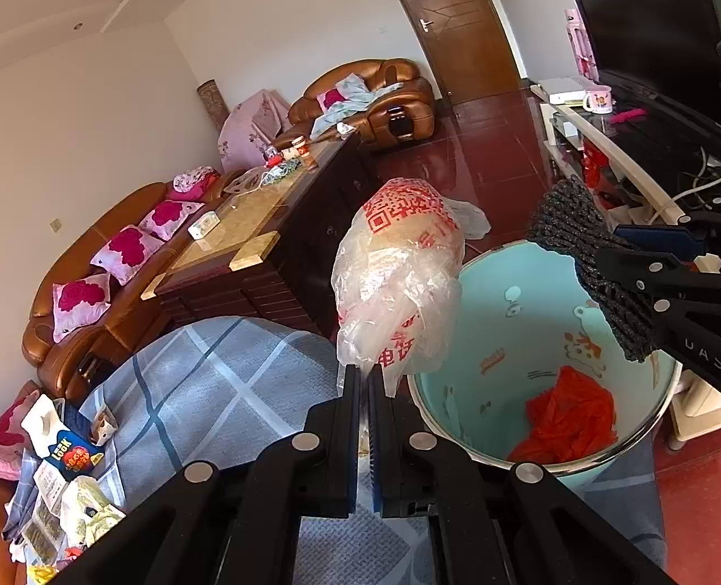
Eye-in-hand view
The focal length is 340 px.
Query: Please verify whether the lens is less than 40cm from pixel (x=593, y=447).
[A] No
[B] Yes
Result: B
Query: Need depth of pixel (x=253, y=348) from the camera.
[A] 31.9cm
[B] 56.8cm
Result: A
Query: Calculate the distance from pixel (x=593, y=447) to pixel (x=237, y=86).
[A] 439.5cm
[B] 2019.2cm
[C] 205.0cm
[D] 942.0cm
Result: A
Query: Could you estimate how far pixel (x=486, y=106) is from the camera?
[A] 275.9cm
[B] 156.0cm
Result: A
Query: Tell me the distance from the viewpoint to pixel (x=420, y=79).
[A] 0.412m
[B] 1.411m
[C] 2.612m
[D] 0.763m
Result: C
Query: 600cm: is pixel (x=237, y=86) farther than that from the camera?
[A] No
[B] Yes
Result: A
